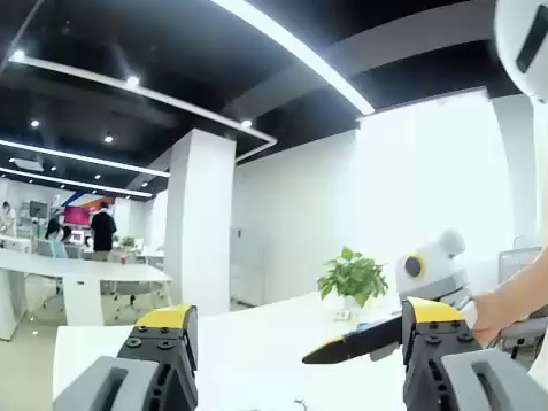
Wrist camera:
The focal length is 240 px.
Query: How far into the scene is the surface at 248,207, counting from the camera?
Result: It's about 390.8 centimetres away.
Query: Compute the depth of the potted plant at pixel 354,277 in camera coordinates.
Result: Depth: 109.7 centimetres.
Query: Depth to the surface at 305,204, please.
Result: Close to 317.6 centimetres.
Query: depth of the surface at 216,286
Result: Roughly 292.1 centimetres.
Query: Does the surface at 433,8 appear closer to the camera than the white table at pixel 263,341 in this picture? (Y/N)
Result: N
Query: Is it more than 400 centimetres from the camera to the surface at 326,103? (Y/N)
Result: N
